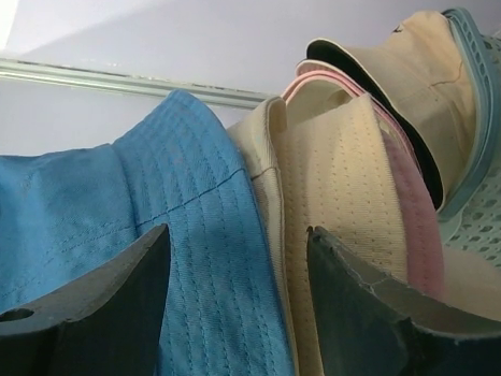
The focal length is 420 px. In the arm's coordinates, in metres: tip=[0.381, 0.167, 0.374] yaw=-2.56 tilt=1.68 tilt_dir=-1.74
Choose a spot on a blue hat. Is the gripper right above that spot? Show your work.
Blue hat: at (115, 213)
Going straight down, the gripper lands at: (237, 240)
Error right in the image ≈ -0.003 m
Error up in the image ≈ 0.023 m
Image right, in the arm's axes = (cos(yaw), sin(yaw)) = (cos(-2.56), sin(-2.56)) = (-0.836, -0.549)
Image up, in the arm's axes = (-sin(yaw), cos(yaw)) = (0.549, -0.836)
Move = error right × image right + error up × image up = -0.003 × (-0.836, -0.549) + 0.023 × (0.549, -0.836) = (0.015, -0.018) m
Target = tip + move = (0.381, 0.167) + (0.015, -0.018) = (0.396, 0.149) m
Distance to move = √(0.015² + (-0.018)²) = 0.023 m
Lined up (within 0.02 m)? 0.023 ≥ 0.02, so no
